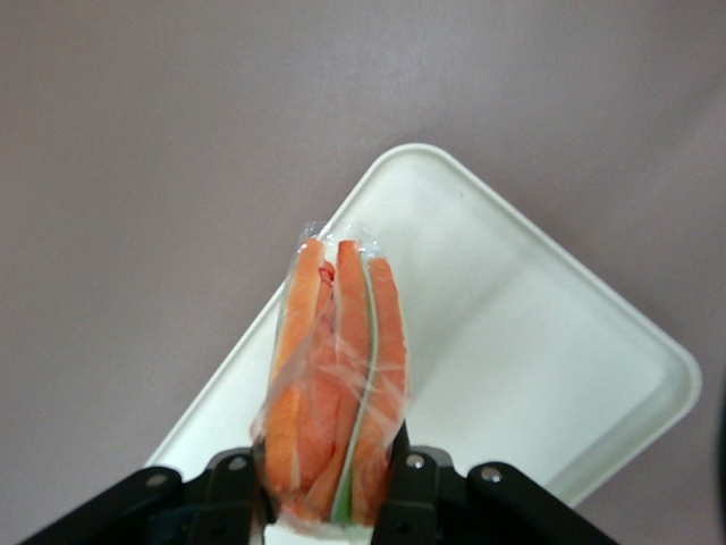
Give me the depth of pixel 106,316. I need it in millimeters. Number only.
326
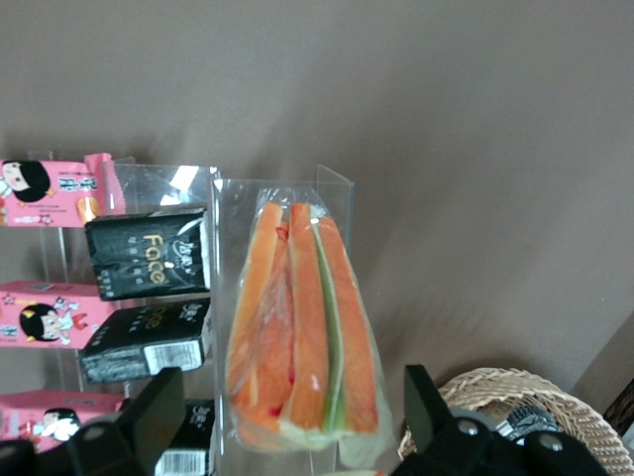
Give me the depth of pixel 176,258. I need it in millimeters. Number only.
241
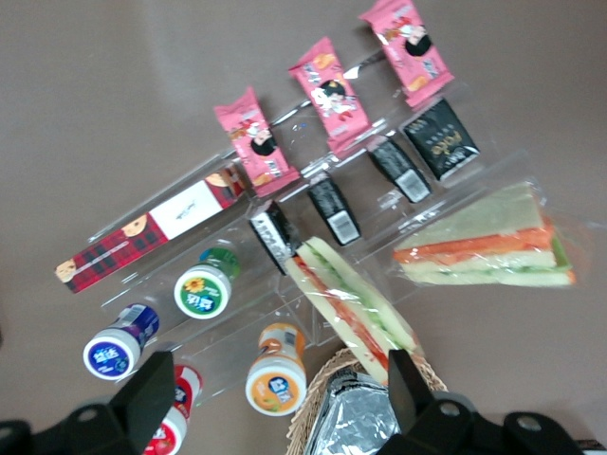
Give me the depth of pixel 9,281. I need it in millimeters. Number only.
559
